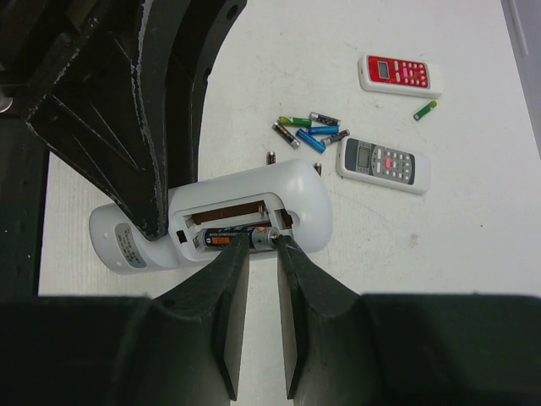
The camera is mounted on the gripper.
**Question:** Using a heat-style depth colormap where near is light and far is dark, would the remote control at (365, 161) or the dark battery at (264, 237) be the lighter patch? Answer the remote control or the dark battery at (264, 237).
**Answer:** the dark battery

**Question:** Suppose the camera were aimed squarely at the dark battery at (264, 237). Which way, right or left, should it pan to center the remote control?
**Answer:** right

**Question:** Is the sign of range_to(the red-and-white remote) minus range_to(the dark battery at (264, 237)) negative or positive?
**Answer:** positive

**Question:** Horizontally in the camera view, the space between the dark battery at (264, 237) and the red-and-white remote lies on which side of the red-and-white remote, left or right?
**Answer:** left

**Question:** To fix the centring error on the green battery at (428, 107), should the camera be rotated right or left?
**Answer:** right

